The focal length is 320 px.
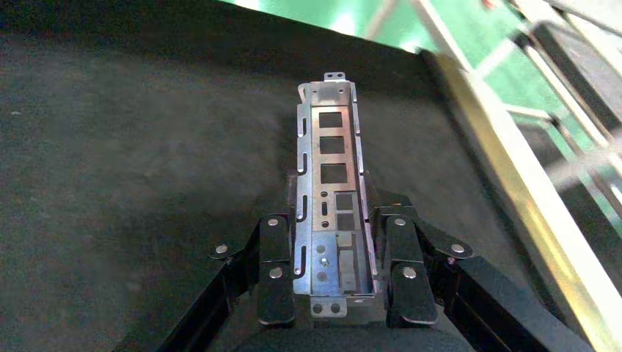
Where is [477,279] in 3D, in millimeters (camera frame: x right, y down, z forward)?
(49, 30, 94)

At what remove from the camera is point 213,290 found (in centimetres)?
9.5

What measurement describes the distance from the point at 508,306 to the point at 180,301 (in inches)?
3.48

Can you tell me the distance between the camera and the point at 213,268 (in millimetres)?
99

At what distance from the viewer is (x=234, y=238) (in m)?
0.114

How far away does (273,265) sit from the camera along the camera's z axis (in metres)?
0.099

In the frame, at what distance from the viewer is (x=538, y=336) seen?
7.6 centimetres

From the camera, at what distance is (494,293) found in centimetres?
8.9

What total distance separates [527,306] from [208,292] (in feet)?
0.289

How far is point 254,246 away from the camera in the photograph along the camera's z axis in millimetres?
117

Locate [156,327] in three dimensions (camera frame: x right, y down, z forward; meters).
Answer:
(-0.038, 0.037, 0.078)

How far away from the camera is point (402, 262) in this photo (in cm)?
9.9
